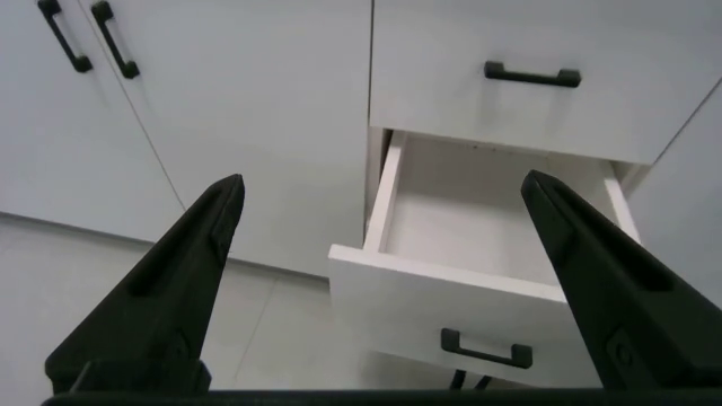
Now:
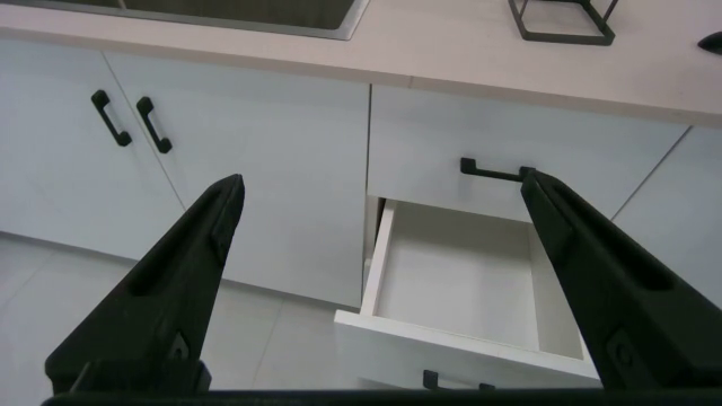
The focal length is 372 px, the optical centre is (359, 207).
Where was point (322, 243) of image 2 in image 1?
[317, 197]
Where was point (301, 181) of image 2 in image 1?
[291, 110]
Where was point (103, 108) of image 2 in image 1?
[53, 19]
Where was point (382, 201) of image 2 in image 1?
[389, 134]
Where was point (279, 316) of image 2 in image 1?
[270, 297]
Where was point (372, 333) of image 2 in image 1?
[377, 271]
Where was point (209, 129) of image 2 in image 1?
[181, 42]
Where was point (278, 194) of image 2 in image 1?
[264, 132]
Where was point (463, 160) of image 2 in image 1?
[488, 64]
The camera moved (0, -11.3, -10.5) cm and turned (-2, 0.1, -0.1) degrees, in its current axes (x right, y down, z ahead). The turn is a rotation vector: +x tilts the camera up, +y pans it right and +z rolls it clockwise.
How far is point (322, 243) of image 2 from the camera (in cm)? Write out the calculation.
Same point in image 1: (317, 197)
Lens distortion: small
Corrected for the turn = (317, 197) rotated by (2, -0.1, 0.1) degrees = (316, 184)
Disparity in y = 184 - 243 = -59 px
Pixels from centre = 184 - 207 = -23 px
Depth = (focal length * move down - pixels from centre * move ahead) / disparity = (372 * (-11.3) - (-23) * (-10.5)) / (-59) = (-4203.6 - 241.5) / (-59) = -4445.1 / (-59) = 75.3 cm
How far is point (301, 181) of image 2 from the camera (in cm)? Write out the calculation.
Same point in image 1: (291, 110)
Lens distortion: small
Corrected for the turn = (291, 110) rotated by (2, -0.1, 0.1) degrees = (290, 96)
Disparity in y = 96 - 181 = -85 px
Pixels from centre = 96 - 207 = -111 px
Depth = (focal length * move down - pixels from centre * move ahead) / disparity = (372 * (-11.3) - (-111) * (-10.5)) / (-85) = (-4203.6 - 1165.5) / (-85) = -5369.1 / (-85) = 63.2 cm
